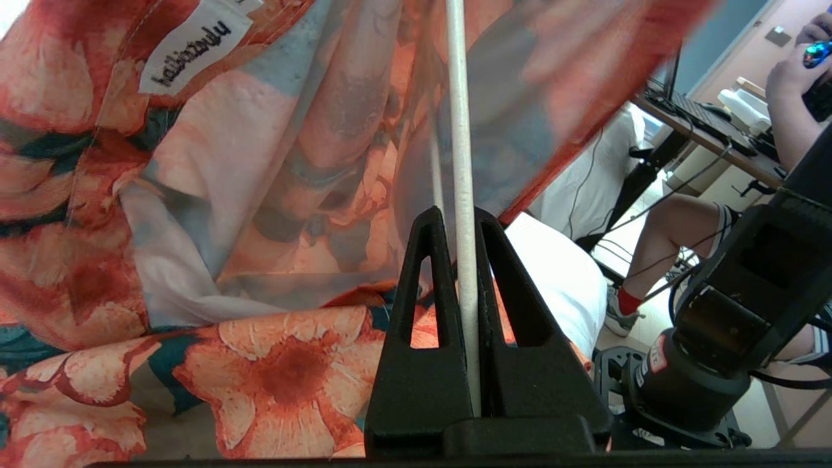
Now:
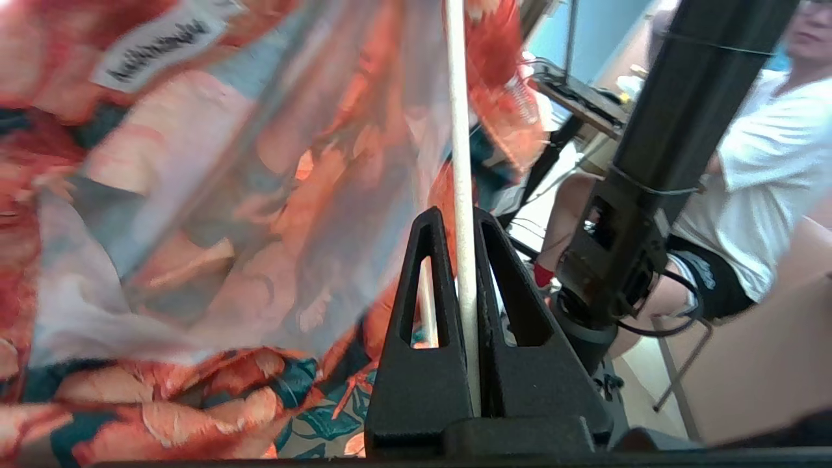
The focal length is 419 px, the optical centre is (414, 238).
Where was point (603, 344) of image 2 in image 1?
[733, 395]
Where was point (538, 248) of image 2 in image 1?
[624, 273]
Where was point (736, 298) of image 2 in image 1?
out of view
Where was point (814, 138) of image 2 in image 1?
out of view
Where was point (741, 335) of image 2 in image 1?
out of view
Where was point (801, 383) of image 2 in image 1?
out of view
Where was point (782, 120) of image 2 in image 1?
out of view
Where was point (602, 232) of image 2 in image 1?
[742, 268]
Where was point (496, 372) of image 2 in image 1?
on the gripper
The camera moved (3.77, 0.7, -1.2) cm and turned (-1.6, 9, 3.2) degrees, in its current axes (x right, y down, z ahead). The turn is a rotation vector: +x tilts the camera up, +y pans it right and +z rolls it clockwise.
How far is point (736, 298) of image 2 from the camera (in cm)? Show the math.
Same point in image 1: out of view, so can't triangulate
Estimated depth ≈ 103.0 cm
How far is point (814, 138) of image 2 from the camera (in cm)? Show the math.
Same point in image 1: out of view, so can't triangulate
Estimated depth ≈ 93.4 cm
